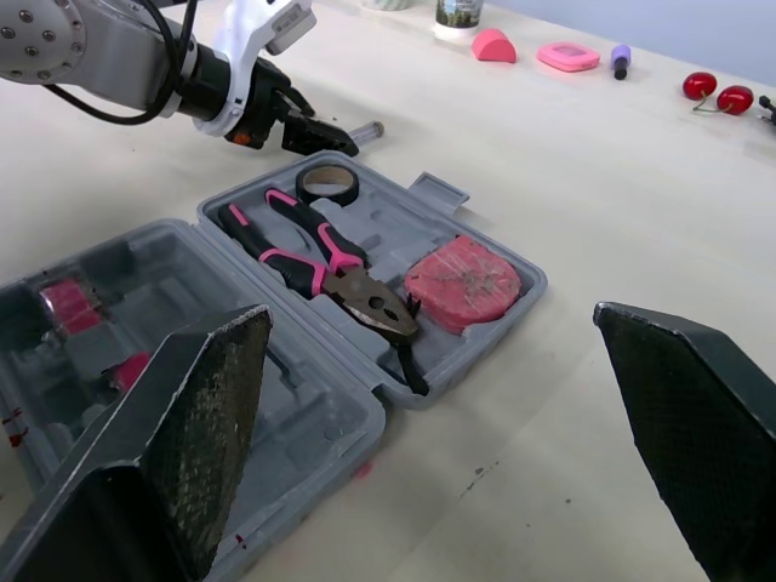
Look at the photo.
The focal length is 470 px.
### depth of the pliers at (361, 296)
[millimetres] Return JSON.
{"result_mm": 251}

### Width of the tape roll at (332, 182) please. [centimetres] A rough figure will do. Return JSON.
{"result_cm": 4}

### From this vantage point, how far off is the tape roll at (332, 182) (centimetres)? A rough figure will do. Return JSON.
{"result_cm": 33}

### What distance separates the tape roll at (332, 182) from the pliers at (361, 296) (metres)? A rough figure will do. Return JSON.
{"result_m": 0.11}

